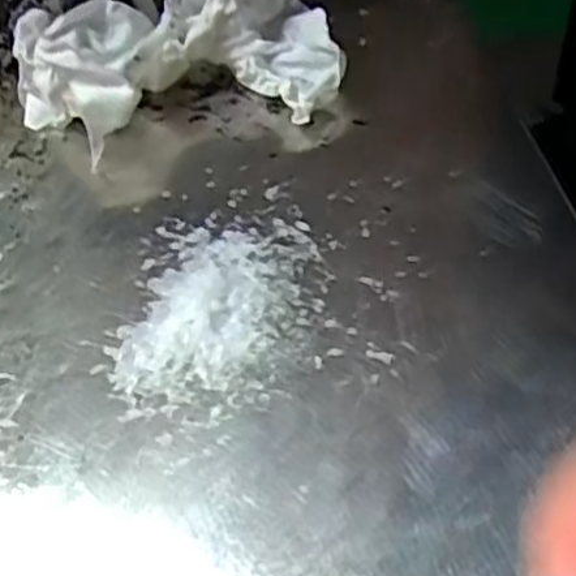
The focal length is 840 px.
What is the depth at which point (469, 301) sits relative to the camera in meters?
0.254

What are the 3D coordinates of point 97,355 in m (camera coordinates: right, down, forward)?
(-0.058, 0.021, 0.255)

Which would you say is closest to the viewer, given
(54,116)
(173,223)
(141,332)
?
(141,332)

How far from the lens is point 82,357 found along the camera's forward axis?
10.06 inches

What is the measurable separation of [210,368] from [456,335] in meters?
0.074

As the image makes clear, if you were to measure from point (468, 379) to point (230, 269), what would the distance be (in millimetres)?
84

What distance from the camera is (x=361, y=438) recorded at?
0.753ft

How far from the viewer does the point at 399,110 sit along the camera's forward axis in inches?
12.69

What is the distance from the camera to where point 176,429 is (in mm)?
236

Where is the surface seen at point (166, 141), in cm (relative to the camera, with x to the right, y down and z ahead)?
(-4.6, -5.6, 32.1)

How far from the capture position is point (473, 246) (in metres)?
0.267

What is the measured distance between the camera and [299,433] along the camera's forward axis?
0.765 feet

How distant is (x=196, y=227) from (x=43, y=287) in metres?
0.054

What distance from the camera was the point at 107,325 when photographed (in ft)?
0.859

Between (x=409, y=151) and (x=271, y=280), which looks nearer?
(x=271, y=280)

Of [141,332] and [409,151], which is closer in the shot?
[141,332]

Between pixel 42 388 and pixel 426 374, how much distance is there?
114 mm

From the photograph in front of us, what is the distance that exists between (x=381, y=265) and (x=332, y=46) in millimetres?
90

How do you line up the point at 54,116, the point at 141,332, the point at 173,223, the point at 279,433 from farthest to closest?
1. the point at 54,116
2. the point at 173,223
3. the point at 141,332
4. the point at 279,433

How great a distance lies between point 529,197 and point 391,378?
0.281 feet

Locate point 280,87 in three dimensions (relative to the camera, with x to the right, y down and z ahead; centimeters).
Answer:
(-0.3, -7.2, 30.5)

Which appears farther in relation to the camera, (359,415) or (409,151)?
(409,151)

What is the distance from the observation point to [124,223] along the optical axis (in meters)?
0.290
